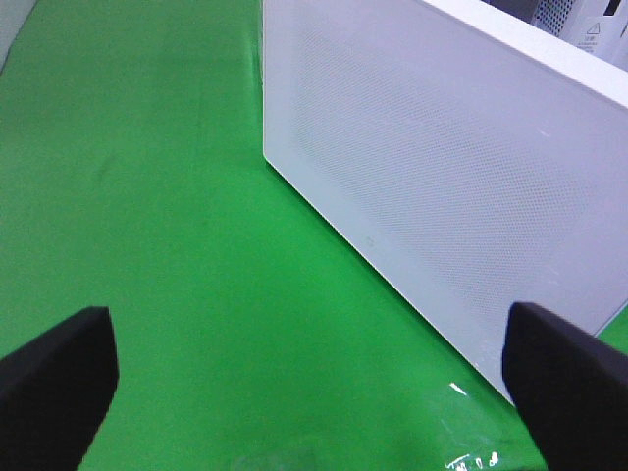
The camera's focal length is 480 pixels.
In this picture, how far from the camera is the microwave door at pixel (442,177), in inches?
Approximately 12.9 in
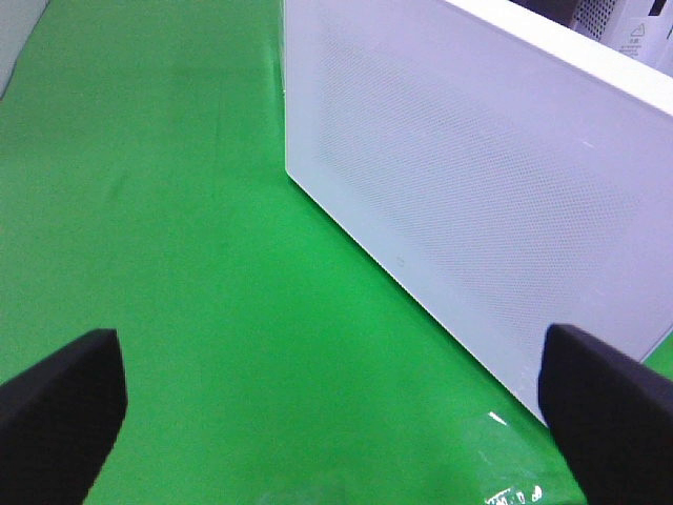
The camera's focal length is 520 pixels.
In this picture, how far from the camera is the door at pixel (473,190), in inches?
Approximately 12.7 in
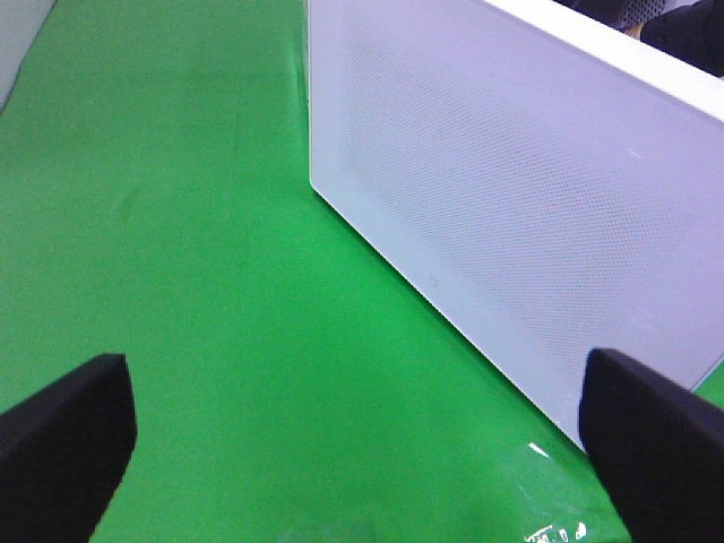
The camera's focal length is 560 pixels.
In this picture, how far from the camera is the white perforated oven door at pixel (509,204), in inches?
Approximately 12.7 in
